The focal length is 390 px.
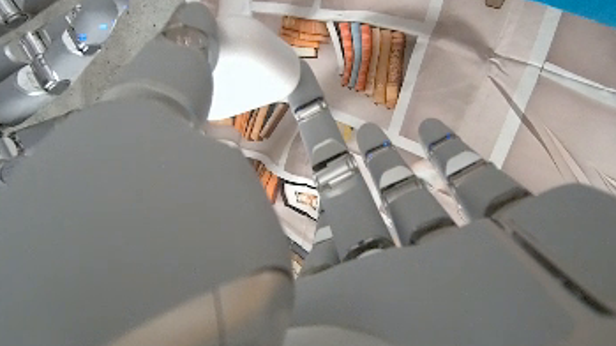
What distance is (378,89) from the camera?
608 millimetres

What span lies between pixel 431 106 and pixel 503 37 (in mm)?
124

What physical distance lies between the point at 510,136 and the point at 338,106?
26.7 centimetres

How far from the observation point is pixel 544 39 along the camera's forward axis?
18.52 inches

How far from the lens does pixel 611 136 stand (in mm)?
454

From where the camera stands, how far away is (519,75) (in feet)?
1.647

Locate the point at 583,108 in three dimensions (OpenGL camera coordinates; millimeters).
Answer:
(330, 72, -464)

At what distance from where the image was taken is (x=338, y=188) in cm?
13.4

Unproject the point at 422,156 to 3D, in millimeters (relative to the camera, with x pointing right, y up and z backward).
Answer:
(173, 25, -590)

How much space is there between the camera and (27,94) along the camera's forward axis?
0.211 meters

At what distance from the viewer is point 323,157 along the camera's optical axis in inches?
5.69

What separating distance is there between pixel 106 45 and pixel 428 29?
2.164 feet

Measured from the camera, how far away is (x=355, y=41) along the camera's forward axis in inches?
25.13

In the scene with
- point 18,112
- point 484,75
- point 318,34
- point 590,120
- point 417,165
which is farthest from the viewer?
point 318,34

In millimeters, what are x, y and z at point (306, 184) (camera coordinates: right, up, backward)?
(-3, -18, -746)

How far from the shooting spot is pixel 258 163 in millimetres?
848

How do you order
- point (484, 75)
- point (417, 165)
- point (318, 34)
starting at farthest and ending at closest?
point (318, 34) > point (417, 165) > point (484, 75)

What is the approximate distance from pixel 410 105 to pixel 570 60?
0.670 feet

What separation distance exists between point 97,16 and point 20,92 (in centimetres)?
5.6

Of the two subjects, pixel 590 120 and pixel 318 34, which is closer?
pixel 590 120

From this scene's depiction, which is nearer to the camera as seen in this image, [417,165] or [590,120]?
[590,120]

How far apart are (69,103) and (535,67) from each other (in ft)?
2.801
